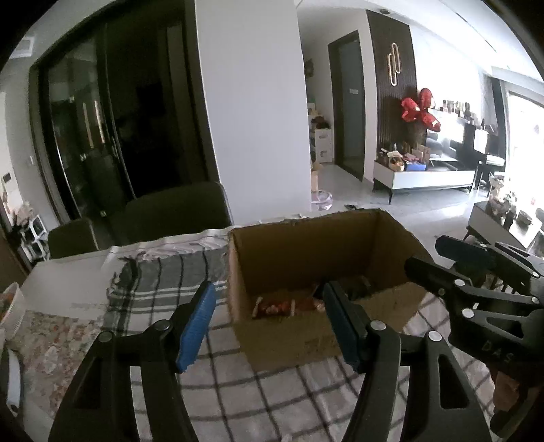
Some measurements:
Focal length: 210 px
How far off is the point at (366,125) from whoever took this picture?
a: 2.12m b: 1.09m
a
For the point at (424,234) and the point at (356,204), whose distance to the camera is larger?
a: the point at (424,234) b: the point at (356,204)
b
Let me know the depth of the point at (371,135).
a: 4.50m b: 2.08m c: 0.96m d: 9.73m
b
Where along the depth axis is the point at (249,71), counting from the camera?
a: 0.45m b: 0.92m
b
